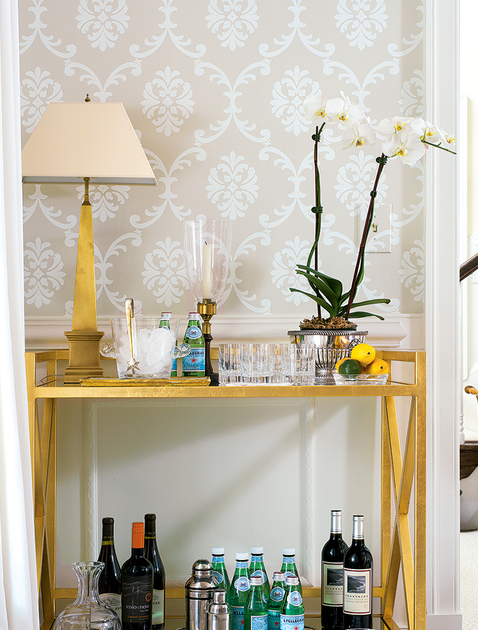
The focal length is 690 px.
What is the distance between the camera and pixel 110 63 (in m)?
1.96

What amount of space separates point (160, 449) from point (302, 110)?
1.05 metres

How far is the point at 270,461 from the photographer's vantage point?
199 centimetres

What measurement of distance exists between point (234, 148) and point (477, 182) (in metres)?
3.05

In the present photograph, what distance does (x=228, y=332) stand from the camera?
77.9 inches

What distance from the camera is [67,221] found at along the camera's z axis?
1.98 meters

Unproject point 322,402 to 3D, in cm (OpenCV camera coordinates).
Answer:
(24, 25, 198)

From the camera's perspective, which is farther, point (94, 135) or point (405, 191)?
point (405, 191)

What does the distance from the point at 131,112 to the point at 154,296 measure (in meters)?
0.53

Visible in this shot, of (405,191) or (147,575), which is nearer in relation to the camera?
(147,575)

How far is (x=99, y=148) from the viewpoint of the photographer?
1640mm

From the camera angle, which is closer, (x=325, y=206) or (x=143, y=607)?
(x=143, y=607)

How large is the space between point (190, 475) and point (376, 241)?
0.85 metres

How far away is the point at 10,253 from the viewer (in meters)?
1.31

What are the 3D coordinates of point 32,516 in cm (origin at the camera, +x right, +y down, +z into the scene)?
(-38, 37, 129)

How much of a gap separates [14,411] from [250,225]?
95cm

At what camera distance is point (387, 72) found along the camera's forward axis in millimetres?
1986

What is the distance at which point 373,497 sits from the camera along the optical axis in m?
1.99

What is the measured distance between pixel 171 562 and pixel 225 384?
655 millimetres

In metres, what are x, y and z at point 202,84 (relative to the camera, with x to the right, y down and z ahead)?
(-0.10, -0.66, 1.97)

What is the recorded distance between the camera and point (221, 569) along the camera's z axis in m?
1.70
